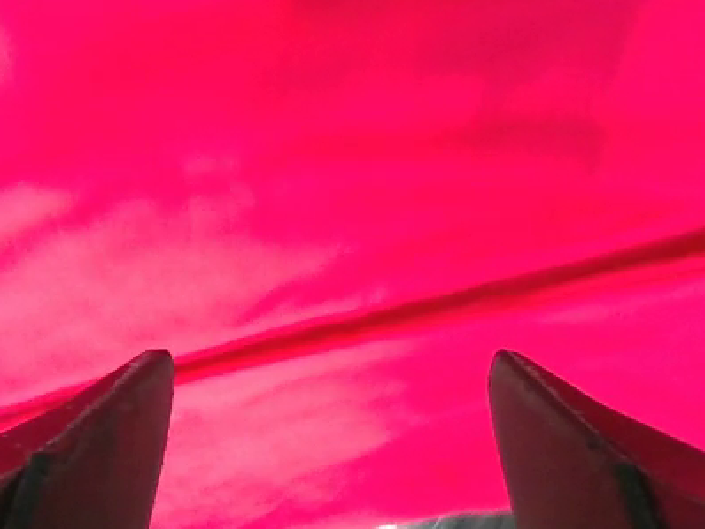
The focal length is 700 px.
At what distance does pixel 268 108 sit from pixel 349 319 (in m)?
0.069

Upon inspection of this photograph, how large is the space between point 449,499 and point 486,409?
4.1 centimetres

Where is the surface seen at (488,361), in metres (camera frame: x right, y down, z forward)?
(0.042, 0.030, 0.215)

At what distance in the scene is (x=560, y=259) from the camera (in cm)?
19.3

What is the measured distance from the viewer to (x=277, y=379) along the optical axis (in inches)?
8.50

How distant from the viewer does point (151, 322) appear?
0.203 m

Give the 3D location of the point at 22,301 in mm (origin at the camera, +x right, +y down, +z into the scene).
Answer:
(-95, 11, 196)

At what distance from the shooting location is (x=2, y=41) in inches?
6.09

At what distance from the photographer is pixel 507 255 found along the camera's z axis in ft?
0.627

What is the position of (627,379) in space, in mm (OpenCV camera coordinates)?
(88, 37, 222)

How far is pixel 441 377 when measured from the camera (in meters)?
0.219

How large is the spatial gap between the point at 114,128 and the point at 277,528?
0.157m

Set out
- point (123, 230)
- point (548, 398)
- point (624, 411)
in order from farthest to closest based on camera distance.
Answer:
1. point (624, 411)
2. point (123, 230)
3. point (548, 398)

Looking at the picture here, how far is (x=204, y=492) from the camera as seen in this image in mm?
245

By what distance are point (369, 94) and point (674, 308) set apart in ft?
0.370

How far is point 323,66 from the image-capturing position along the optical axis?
6.25 inches

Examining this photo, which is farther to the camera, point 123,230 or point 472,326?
point 472,326

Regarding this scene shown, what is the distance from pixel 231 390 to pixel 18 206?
8.3cm

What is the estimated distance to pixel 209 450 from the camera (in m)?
0.232

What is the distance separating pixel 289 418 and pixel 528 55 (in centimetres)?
13.3

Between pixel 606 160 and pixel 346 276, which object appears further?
pixel 346 276

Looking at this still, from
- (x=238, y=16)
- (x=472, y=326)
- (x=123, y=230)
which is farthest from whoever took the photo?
(x=472, y=326)
